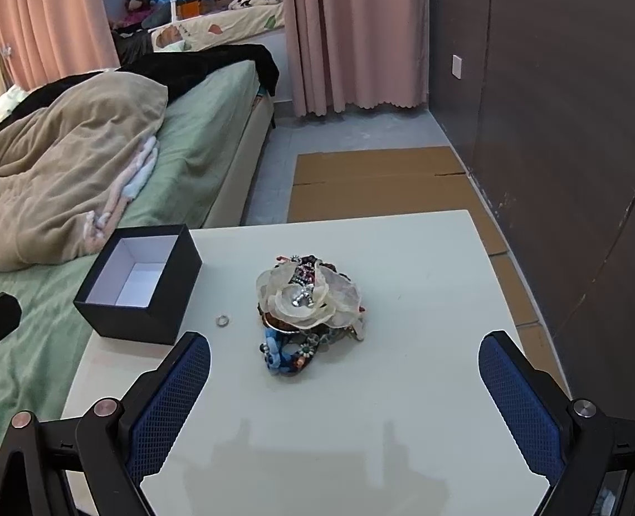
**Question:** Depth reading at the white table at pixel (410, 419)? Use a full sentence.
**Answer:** As far as I can tell, the white table at pixel (410, 419) is 234 mm from the camera.

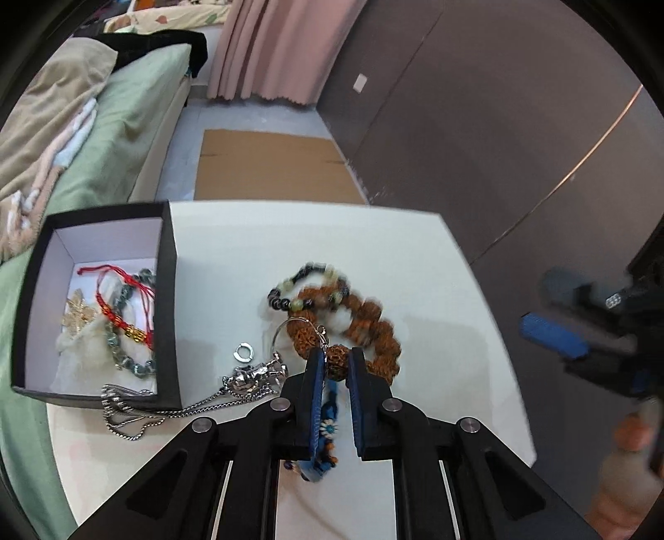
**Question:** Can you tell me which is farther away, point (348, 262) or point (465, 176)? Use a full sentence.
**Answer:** Between point (348, 262) and point (465, 176), the more distant from the lens is point (465, 176).

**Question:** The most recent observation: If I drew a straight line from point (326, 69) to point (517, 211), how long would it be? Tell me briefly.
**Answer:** As the crow flies, point (326, 69) to point (517, 211) is 1324 mm.

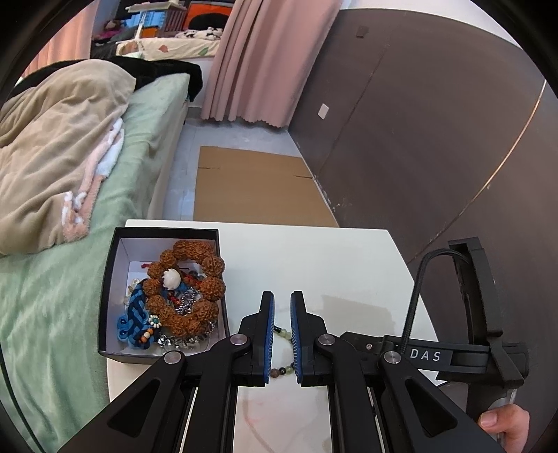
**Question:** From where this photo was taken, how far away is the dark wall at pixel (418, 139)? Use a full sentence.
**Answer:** The camera sees the dark wall at pixel (418, 139) at a depth of 593 mm.

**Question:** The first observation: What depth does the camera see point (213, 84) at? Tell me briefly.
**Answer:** Point (213, 84) sits 982 mm from the camera.

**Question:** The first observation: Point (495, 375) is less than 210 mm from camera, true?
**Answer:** yes

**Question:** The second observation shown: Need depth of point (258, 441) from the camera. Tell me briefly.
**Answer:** Along the camera's viewing axis, point (258, 441) is 60 mm out.

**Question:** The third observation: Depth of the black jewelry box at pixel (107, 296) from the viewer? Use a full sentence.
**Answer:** The scene depth at the black jewelry box at pixel (107, 296) is 130 mm.

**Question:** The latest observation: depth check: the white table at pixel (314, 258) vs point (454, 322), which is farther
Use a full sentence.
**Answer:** Comparing the white table at pixel (314, 258) with point (454, 322), the object at greater depth is point (454, 322).

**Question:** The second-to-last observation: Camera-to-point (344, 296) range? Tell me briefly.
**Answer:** Along the camera's viewing axis, point (344, 296) is 182 mm out.

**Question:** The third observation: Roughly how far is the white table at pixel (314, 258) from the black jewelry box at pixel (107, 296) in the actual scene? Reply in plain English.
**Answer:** Straight-line distance, the white table at pixel (314, 258) to the black jewelry box at pixel (107, 296): 245 mm.

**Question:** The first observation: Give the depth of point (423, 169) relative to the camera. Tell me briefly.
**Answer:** Point (423, 169) has a depth from the camera of 1253 mm.

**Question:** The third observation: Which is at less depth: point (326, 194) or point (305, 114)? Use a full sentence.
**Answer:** Comparing how far point (326, 194) and point (305, 114) are from the camera, the nearer is point (326, 194).

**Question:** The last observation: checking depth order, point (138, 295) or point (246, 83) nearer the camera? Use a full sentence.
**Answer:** Between point (246, 83) and point (138, 295), the nearer to the camera turns out to be point (138, 295).

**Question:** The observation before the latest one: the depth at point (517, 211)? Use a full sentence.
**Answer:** Relative to the camera, point (517, 211) sits at a depth of 486 mm.

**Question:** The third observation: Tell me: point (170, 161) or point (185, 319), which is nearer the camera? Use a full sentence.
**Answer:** Comparing how far point (170, 161) and point (185, 319) are from the camera, the nearer is point (185, 319).

